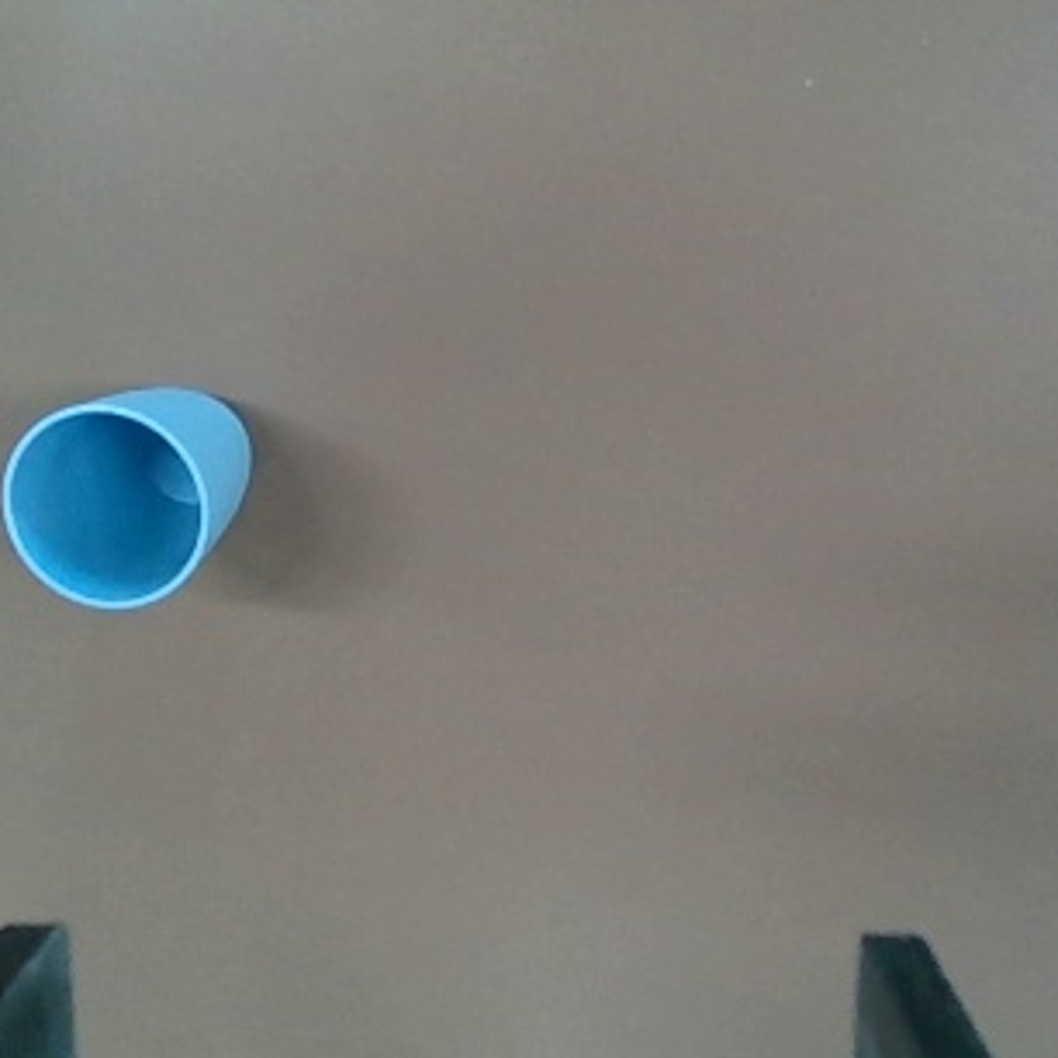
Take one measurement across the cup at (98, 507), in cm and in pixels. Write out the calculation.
Physical span ≈ 10.0 cm
Endpoints: (7, 530), (249, 470)
Span in the image = √((249 - 7)² + (530 - 470)²) = 249 px
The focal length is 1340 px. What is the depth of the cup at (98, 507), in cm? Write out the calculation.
Distance = focal length × physical span / span in the image = 1340 × 10.0 / 249 = 53.8 cm
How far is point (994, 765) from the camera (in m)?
0.620
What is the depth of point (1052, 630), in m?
0.604
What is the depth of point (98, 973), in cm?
66.7
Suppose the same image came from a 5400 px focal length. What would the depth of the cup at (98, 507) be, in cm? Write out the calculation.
Distance = focal length × physical span / span in the image = 5400 × 10.0 / 249 = 216.9 cm
